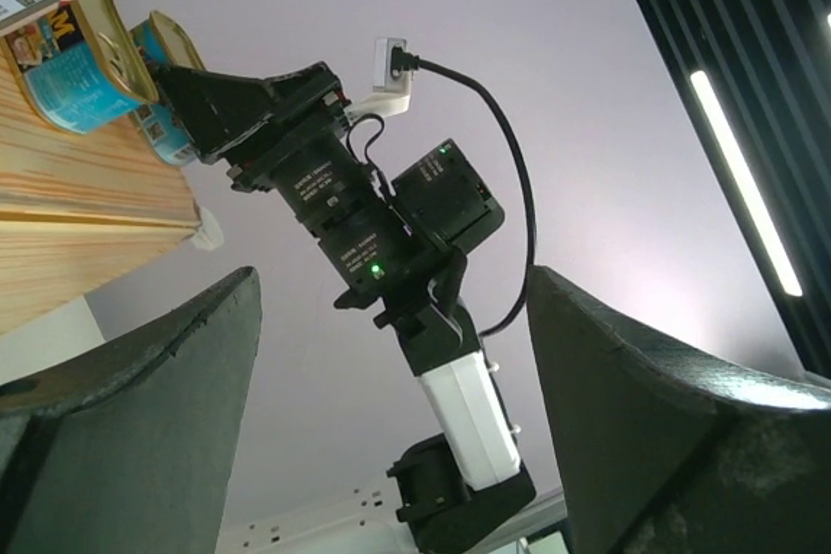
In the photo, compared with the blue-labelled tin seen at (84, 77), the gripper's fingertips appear lower.
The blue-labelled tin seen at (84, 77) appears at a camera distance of 30.2 centimeters.
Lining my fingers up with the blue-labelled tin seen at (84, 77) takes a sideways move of 16.7 centimeters left.
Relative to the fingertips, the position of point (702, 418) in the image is lower.
